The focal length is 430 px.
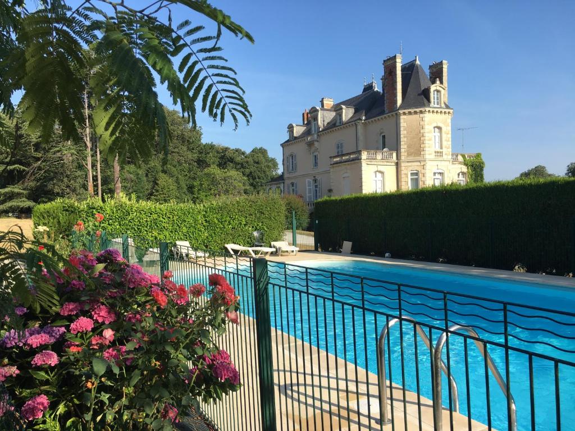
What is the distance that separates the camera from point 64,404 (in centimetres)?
282

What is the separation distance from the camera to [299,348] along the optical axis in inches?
240

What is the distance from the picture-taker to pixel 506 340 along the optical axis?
174cm

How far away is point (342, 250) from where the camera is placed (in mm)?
23531

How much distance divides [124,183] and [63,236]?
75.8 ft

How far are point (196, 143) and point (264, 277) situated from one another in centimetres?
5380

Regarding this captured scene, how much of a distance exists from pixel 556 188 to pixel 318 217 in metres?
14.1

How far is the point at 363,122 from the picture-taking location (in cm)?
3859

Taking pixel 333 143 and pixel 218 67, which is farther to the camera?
pixel 333 143

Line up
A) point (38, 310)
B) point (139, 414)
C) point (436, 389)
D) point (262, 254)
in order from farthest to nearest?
point (262, 254) > point (139, 414) > point (436, 389) > point (38, 310)

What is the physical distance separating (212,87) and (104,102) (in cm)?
63

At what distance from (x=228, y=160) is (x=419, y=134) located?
3411 cm

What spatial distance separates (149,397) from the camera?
113 inches

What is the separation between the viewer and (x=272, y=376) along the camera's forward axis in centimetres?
344

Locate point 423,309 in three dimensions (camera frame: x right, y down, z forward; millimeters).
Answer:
(3321, 2304, 10469)

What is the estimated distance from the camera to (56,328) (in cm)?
280

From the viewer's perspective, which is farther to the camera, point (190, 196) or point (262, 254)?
point (190, 196)

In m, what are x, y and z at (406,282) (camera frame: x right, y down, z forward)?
(4.36, 2.44, 15.70)

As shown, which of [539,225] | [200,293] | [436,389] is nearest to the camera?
[436,389]

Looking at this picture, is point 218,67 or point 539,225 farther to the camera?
point 539,225

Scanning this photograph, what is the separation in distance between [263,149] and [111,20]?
70.2m

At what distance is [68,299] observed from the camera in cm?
304

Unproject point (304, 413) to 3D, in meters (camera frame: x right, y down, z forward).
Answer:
(0.16, 1.93, 4.18)
